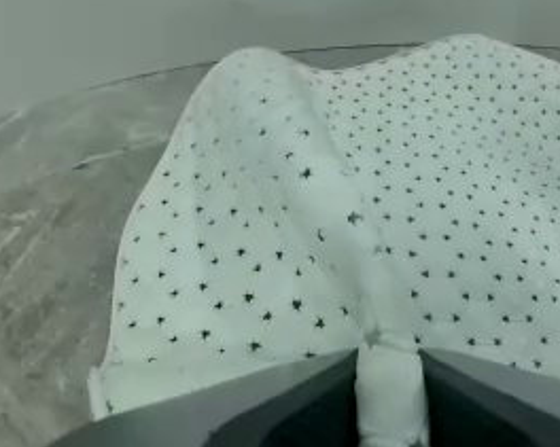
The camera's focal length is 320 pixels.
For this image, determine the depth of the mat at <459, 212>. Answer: about 165 mm
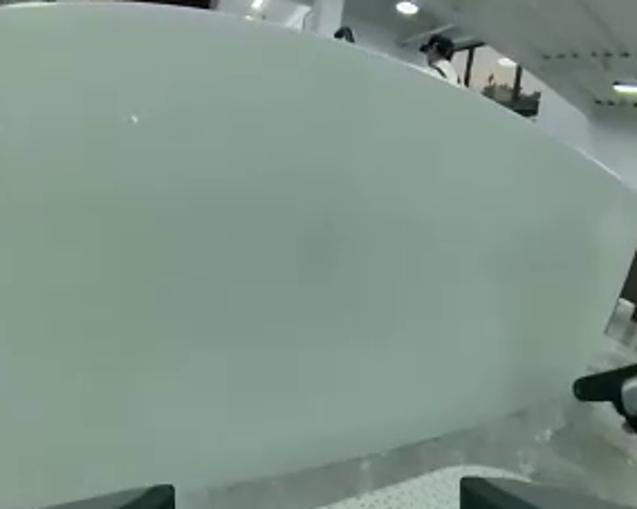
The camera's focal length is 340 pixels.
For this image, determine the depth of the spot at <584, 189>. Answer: about 520 mm
